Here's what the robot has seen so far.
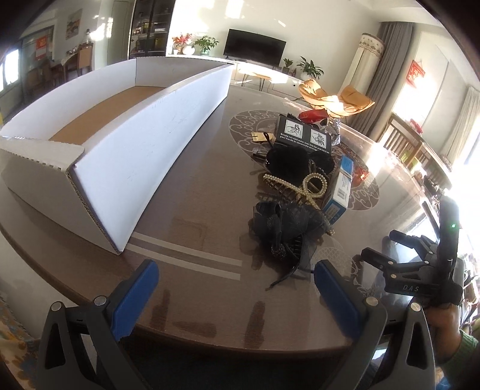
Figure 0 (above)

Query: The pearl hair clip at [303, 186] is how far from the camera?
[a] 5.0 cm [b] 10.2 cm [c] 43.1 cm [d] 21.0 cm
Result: [d]
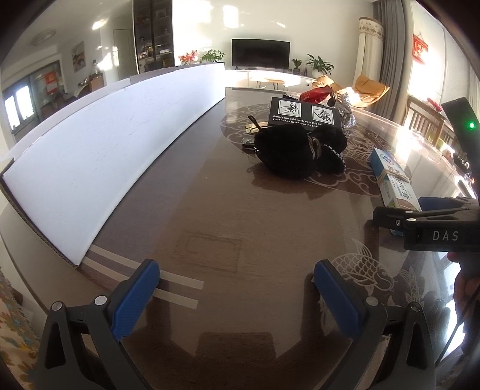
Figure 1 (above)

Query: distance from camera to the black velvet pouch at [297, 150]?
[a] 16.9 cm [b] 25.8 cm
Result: [a]
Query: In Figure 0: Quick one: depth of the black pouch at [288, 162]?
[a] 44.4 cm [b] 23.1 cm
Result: [b]
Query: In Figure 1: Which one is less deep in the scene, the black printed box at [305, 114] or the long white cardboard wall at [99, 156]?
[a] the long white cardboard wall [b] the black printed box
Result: [a]
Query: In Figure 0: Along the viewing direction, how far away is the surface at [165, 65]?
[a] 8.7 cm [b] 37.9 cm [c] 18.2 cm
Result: [b]
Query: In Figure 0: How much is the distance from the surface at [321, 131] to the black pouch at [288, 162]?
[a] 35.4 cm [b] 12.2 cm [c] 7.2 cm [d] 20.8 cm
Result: [b]
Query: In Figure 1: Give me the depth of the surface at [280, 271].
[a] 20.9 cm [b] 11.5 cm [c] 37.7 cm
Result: [b]
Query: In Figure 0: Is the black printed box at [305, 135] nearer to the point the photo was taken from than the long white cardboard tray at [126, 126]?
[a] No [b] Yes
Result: [a]
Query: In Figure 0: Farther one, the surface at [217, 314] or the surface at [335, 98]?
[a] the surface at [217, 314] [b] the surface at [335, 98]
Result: [b]
